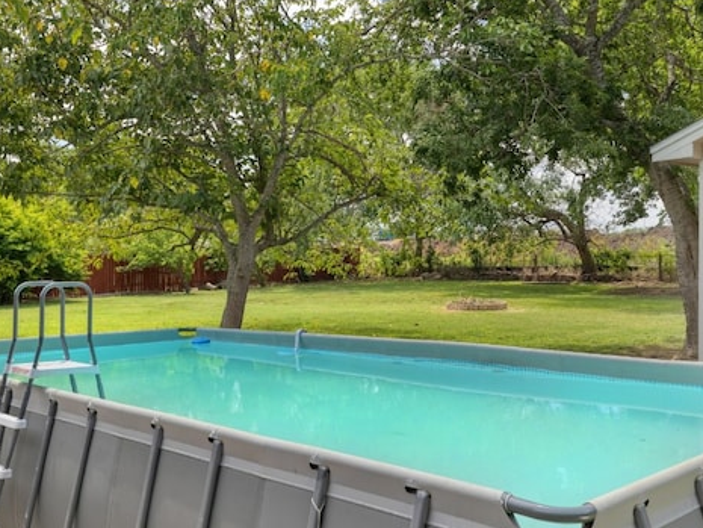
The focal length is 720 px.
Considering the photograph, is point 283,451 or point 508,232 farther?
point 508,232

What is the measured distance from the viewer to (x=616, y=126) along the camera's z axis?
9.20 m

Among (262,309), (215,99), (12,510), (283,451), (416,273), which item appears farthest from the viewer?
(416,273)

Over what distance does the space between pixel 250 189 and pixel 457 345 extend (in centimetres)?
508

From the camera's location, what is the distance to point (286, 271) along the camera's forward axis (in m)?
26.7

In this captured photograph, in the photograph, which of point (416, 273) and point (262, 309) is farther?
point (416, 273)

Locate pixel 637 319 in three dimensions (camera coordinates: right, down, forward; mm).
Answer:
(5332, 1050, 13904)

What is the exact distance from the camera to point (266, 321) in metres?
14.3

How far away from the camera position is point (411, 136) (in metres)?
9.94

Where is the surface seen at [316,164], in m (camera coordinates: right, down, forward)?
(-0.52, -1.46, 10.63)

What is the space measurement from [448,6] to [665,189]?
355 centimetres

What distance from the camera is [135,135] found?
8.77 meters

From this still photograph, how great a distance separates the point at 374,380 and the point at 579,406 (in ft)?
5.82

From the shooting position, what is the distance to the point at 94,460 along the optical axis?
300 cm

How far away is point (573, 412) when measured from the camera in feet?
16.6

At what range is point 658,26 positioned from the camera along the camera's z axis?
10.5 metres

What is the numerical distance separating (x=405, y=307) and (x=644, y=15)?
8632 millimetres

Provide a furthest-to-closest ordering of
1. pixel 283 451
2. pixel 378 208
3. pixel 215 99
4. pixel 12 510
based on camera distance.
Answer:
1. pixel 378 208
2. pixel 215 99
3. pixel 12 510
4. pixel 283 451

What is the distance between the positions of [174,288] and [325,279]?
6.93 meters

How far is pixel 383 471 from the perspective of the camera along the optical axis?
2044 millimetres

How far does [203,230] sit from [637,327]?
7.62 m

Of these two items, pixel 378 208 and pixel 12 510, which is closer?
pixel 12 510

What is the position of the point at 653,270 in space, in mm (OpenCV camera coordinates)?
(8832, 181, 21808)
